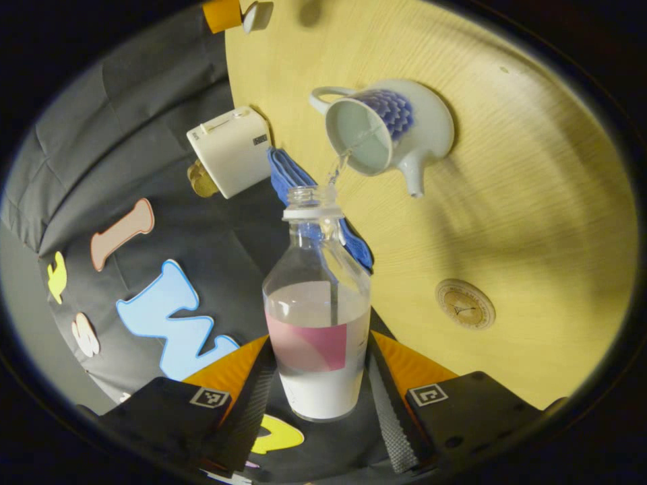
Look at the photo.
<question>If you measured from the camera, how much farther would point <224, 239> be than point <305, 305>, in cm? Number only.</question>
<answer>42.6</answer>
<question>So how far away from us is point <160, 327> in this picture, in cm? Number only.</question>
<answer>42.6</answer>
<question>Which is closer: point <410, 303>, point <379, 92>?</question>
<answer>point <379, 92></answer>
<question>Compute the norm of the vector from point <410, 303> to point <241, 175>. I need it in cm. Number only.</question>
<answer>49.9</answer>
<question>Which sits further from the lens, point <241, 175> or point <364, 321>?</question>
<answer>point <241, 175></answer>
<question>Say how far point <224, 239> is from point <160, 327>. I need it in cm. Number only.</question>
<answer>35.3</answer>
